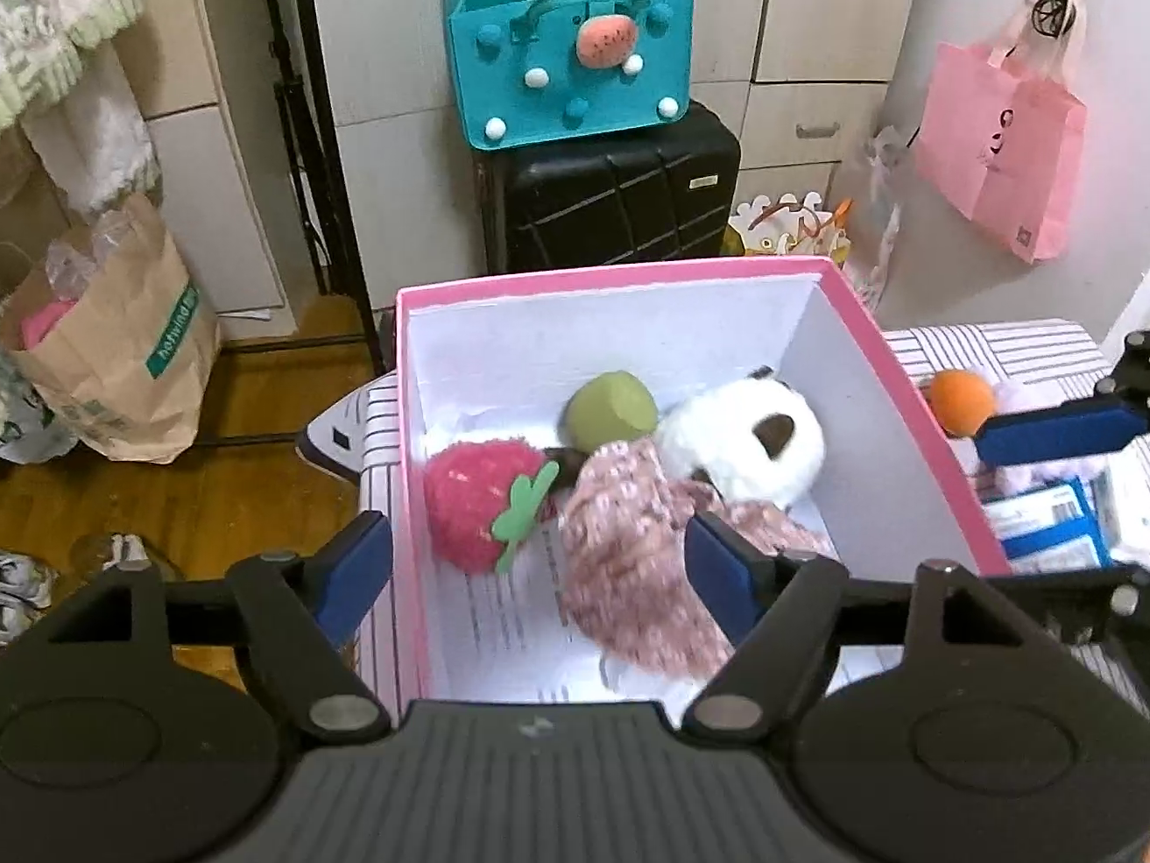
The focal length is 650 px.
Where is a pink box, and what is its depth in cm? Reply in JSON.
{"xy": [492, 357], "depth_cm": 30.3}
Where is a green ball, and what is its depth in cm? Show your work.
Pixel: (614, 409)
Opposite edges: (564, 424), (652, 397)
Span in pixels = sqrt((652 - 564)**2 + (424 - 397)**2) = 92 px
True span ~ 4.4 cm
Depth = focal length * true span / span in pixels = 650 * 4.4 / 92 = 31.1 cm
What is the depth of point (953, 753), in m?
0.04
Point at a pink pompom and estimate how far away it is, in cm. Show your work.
Pixel: (469, 480)
Opposite edges: (441, 557), (496, 441)
Span in pixels = sqrt((496 - 441)**2 + (557 - 441)**2) = 128 px
True span ~ 5.9 cm
Depth = focal length * true span / span in pixels = 650 * 5.9 / 128 = 30.0 cm
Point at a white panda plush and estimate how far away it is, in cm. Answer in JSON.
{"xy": [751, 436], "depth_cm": 27.1}
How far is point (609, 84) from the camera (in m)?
0.75
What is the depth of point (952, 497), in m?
0.21
